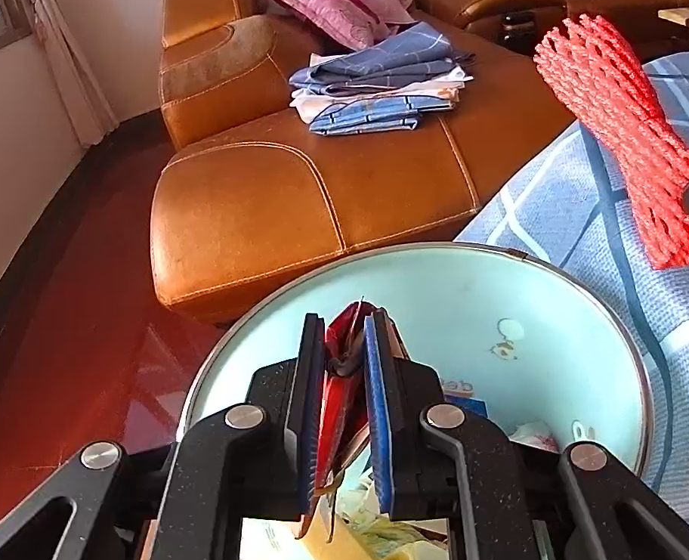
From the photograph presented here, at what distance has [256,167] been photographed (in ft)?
2.889

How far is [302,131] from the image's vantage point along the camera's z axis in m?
0.928

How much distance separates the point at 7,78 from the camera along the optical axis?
1521mm

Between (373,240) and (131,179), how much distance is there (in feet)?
5.454

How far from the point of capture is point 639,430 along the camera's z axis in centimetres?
15.9

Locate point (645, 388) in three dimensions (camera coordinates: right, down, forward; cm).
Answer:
(13.0, 5.2, 17.0)

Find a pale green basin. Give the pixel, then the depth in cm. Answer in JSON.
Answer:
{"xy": [531, 299], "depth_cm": 25.3}

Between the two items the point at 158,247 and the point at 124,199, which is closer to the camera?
the point at 158,247

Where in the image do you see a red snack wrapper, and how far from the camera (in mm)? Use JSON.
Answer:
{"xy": [342, 360], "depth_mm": 120}

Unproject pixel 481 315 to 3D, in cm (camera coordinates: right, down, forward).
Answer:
(8.6, 2.4, 28.6)

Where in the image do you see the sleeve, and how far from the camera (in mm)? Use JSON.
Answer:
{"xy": [614, 125], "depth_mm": 150}

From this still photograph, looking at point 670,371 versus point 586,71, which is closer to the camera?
point 586,71

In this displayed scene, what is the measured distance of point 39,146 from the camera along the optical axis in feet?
5.788

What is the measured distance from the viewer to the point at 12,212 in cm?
153.3

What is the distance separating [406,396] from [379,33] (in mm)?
1589

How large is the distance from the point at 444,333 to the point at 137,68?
101.35 inches

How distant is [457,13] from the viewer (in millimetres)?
1559

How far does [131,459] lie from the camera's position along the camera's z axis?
0.074m

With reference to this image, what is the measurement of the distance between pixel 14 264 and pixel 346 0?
61.21 inches

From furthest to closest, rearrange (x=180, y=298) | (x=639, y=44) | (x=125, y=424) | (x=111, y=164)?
(x=111, y=164)
(x=639, y=44)
(x=125, y=424)
(x=180, y=298)
